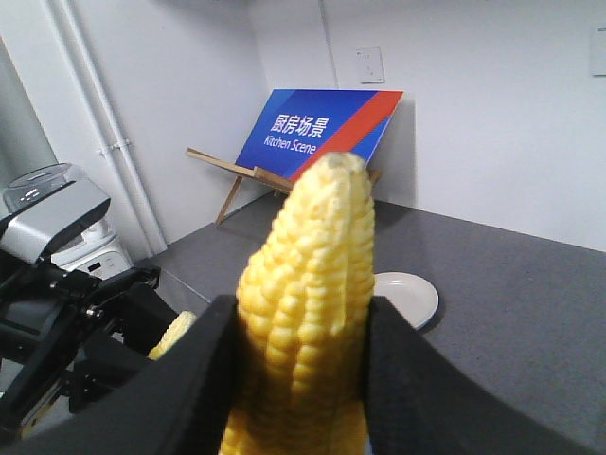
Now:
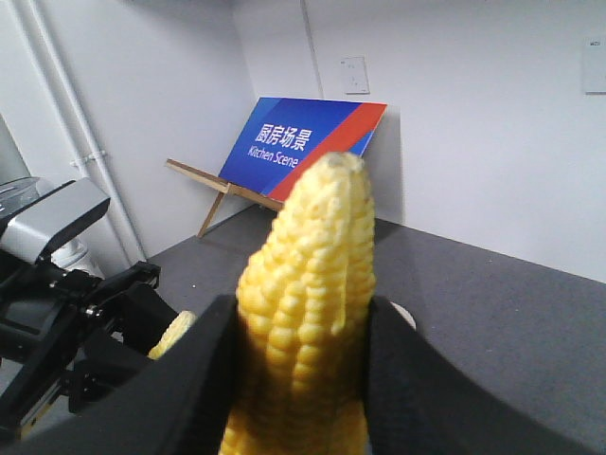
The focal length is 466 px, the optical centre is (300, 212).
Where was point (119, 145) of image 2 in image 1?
[143, 135]
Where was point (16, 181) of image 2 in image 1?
[48, 167]
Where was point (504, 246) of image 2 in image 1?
[514, 224]
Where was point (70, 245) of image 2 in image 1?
[100, 228]
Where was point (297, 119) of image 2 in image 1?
[313, 109]
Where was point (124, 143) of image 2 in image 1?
[147, 133]
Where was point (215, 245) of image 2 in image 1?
[234, 231]
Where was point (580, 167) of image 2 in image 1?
[588, 145]
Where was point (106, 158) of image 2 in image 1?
[130, 147]
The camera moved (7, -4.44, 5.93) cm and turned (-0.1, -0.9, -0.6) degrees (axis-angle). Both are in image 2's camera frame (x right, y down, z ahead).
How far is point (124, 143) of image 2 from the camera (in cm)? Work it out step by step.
Match in image 1: (147, 133)
Lens distortion: small
With the camera's turn undone = (147, 133) rotated by (0.1, 0.9, 0.6) degrees = (156, 131)
Disparity in x = 156 − 124 = 32 px
Pixels from centre = 156 − 300 = -144 px
Depth = (focal length × move right − pixels from centre × move ahead) ÷ disparity = (466 × 7 − (-144) × 5.93) ÷ 32 = (3262 − (-853.92)) ÷ 32 = 4115.92 ÷ 32 = 128.6 cm
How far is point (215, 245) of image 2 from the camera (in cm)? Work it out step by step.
Match in image 1: (234, 231)
Lens distortion: small
With the camera's turn undone = (234, 231) rotated by (0.1, 0.9, 0.6) degrees = (241, 229)
Disparity in x = 241 − 215 = 26 px
Pixels from centre = 241 − 300 = -59 px
Depth = (focal length × move right − pixels from centre × move ahead) ÷ disparity = (466 × 7 − (-59) × 5.93) ÷ 26 = (3262 − (-349.87)) ÷ 26 = 3611.87 ÷ 26 = 138.9 cm
